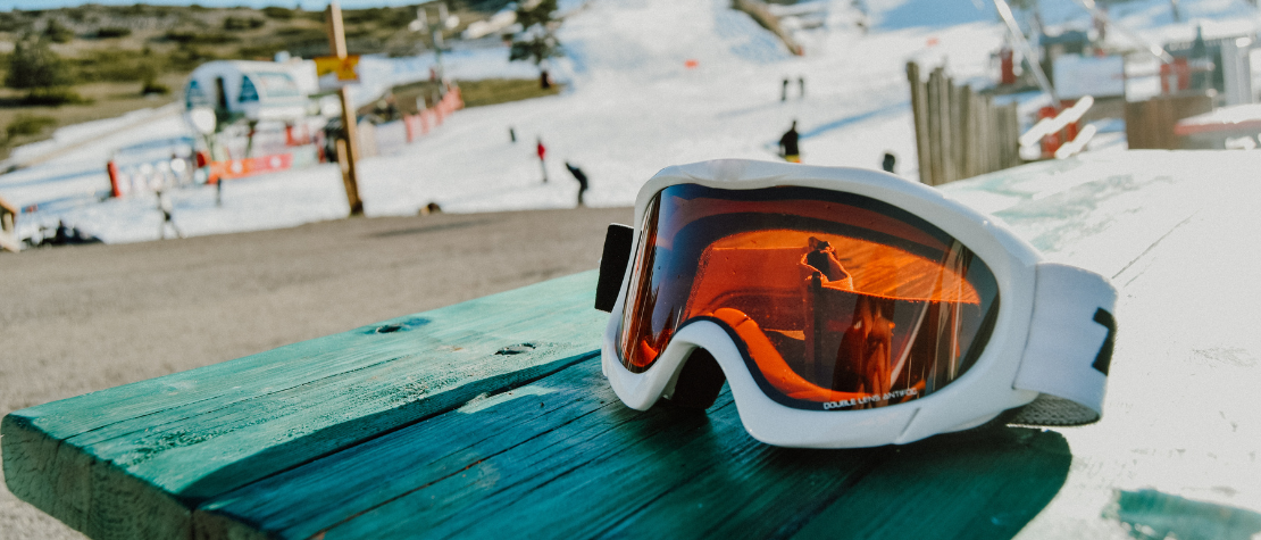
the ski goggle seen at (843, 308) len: 8 in
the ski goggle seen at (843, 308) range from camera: 15 in
